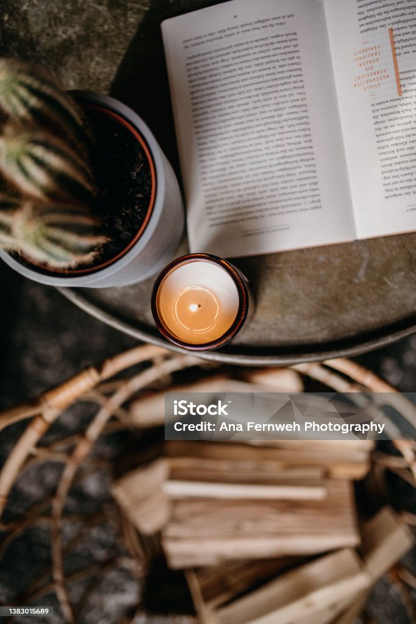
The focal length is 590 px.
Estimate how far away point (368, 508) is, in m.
0.758
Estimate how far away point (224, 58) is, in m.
0.543
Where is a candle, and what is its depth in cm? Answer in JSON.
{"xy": [199, 302], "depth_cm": 50.4}
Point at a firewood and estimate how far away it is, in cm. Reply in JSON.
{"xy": [277, 457], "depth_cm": 69.2}
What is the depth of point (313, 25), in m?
0.531
